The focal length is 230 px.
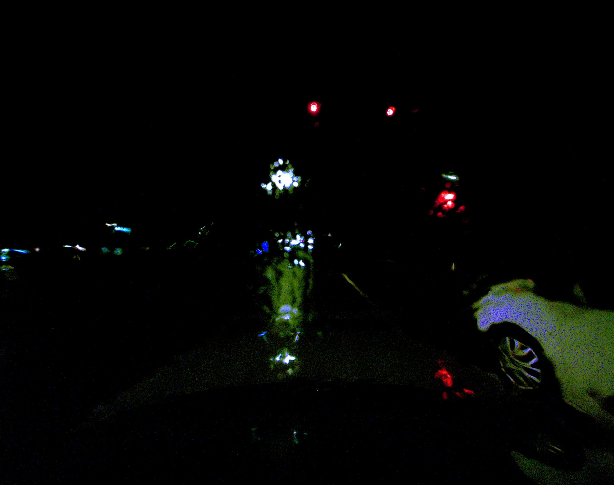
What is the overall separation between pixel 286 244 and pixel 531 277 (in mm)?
26774

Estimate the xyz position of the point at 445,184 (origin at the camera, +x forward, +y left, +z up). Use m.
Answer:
(9.22, -5.38, 2.23)

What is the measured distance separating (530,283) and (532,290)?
0.07m

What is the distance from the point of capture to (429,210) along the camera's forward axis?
61.5ft

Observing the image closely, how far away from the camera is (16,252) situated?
32.5 metres

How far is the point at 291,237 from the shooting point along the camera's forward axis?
28.6m

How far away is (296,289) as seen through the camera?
7580 mm

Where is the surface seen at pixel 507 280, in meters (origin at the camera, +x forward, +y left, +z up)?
(2.40, -2.05, -0.41)

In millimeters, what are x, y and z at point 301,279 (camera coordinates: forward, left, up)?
(9250, 407, -1521)

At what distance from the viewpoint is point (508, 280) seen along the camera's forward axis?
245 centimetres

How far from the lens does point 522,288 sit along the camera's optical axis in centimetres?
226

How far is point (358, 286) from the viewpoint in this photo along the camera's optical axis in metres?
7.78

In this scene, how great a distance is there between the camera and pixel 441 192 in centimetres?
952

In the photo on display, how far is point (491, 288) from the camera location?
247cm

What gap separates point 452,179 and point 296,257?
21449 mm
